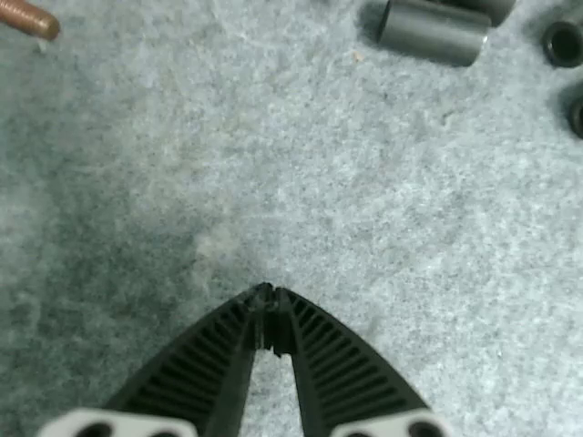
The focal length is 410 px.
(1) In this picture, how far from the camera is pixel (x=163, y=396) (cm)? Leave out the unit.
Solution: 8.2
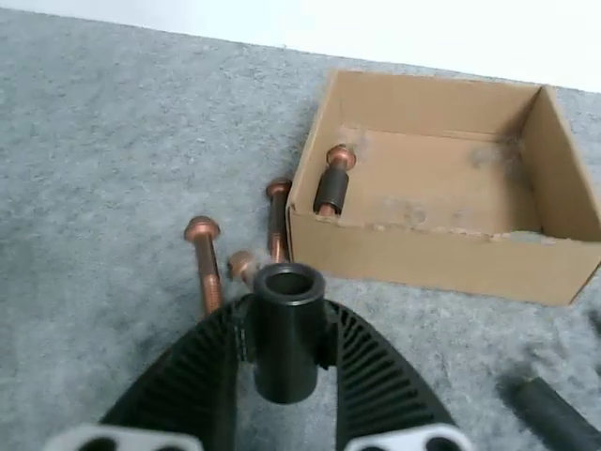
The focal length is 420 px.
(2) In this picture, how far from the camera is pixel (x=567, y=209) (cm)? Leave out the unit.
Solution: 24.8
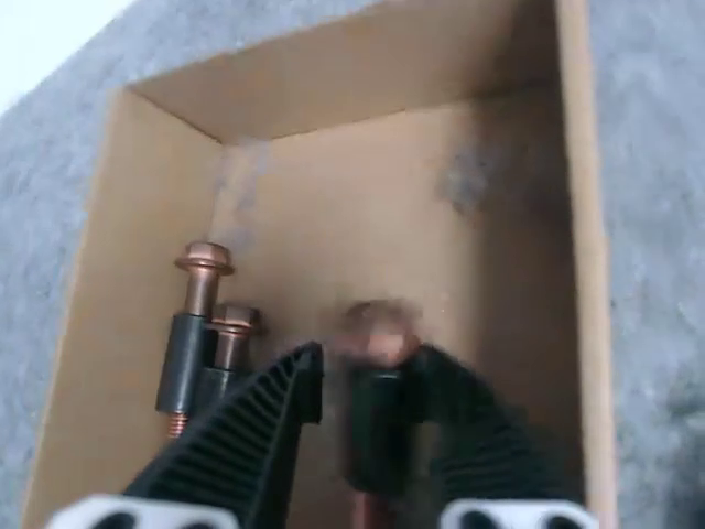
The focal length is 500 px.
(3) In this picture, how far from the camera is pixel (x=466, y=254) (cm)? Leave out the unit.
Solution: 16.8
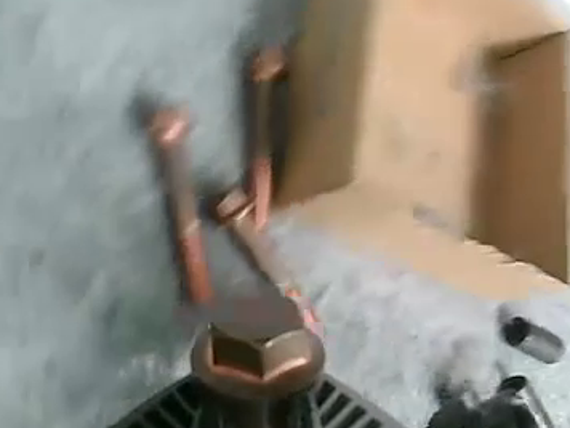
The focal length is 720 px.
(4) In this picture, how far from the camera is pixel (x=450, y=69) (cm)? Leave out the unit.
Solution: 41.6
